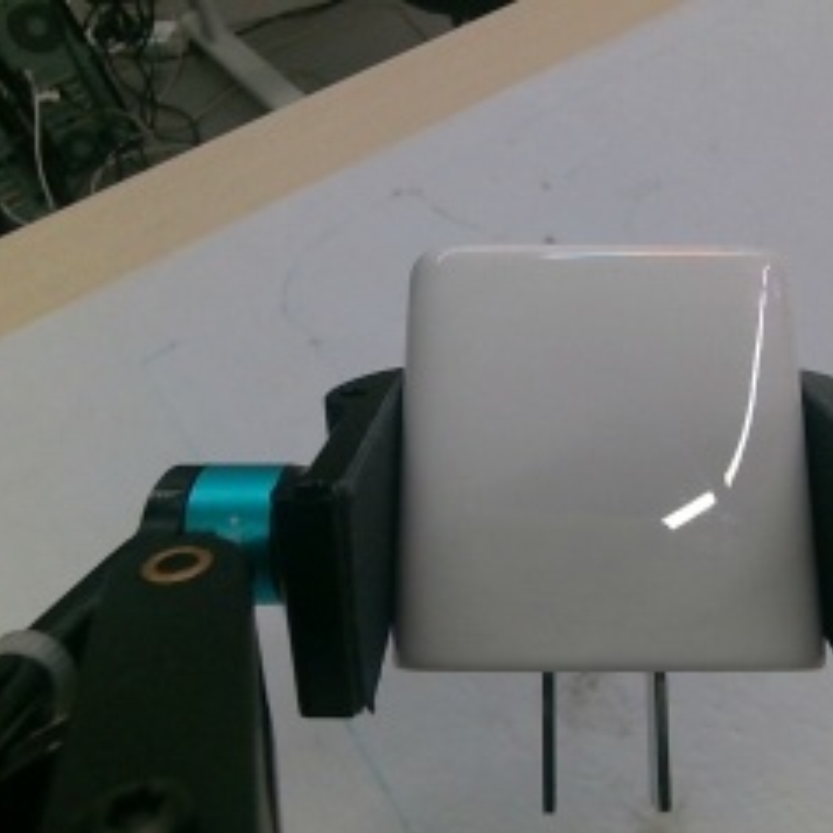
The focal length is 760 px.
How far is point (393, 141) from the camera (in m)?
0.34
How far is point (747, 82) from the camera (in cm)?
33.2
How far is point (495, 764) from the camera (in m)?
0.18
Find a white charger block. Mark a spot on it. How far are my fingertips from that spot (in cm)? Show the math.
Where the fingertips would meet: pixel (593, 433), depth ≈ 11.2 cm
White charger block: pixel (610, 540), depth ≈ 9.0 cm
Forward = object depth - fingertip depth = 9.0 - 11.2 = -2.2 cm
Right of the fingertips ≈ 0.0 cm
Down from the fingertips ≈ 1.2 cm
Total distance = √(forward² + right² + down²) = √((-2.2)² + 0.0² + 1.2²) = 2.5 cm
